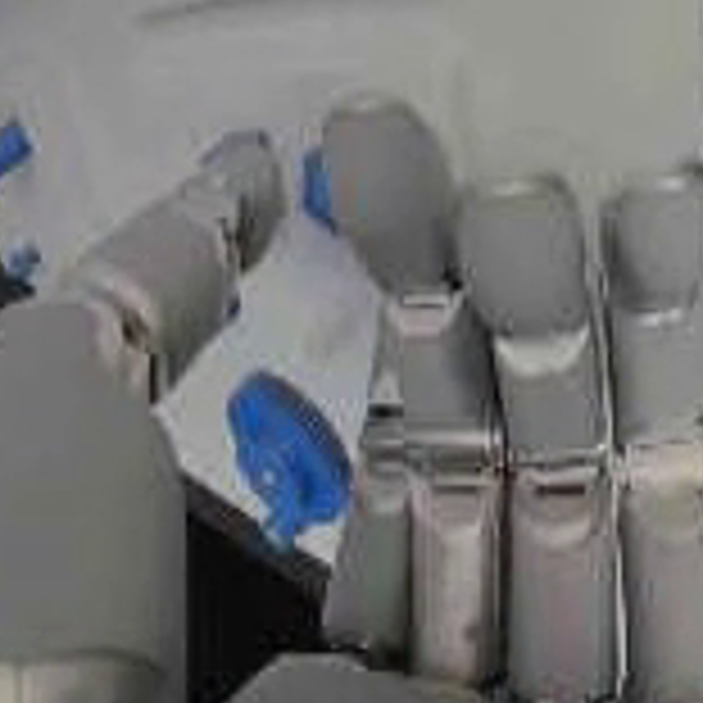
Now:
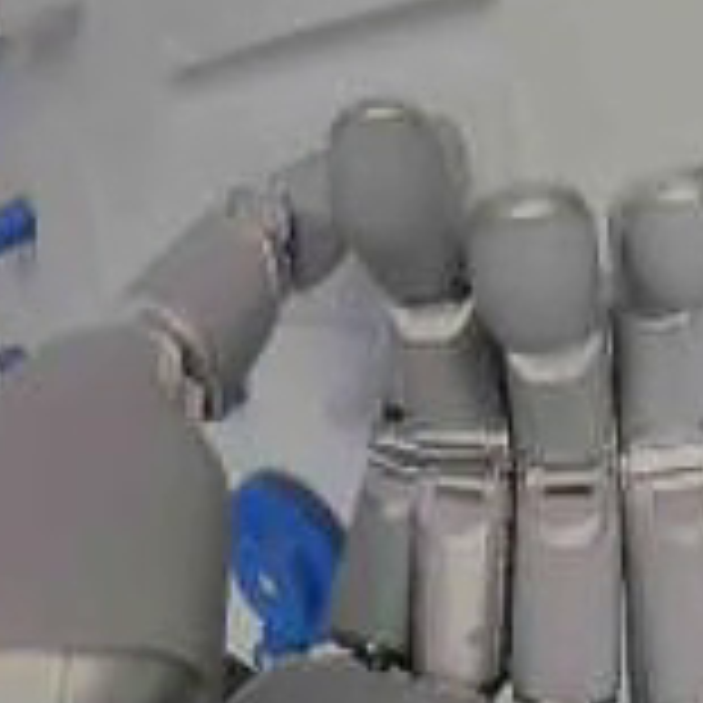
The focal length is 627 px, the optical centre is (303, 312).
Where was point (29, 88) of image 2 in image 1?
[6, 14]
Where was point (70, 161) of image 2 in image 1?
[54, 86]
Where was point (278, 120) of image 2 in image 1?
[244, 70]
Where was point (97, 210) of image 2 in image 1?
[85, 134]
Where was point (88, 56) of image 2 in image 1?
out of view
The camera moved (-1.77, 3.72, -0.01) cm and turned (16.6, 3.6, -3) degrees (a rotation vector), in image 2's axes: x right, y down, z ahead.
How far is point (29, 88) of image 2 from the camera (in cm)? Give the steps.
Match in image 1: (6, 14)
Lens distortion: too large to triangulate
Depth by eye ≈ 23.1 cm
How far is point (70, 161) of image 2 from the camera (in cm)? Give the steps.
Match in image 1: (54, 86)
Lens distortion: too large to triangulate
Depth by eye ≈ 22.6 cm
